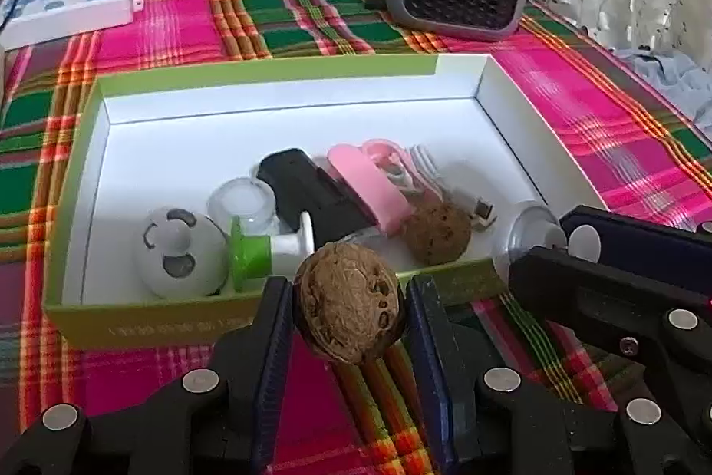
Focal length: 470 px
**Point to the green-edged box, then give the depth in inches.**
(165, 324), 6 inches

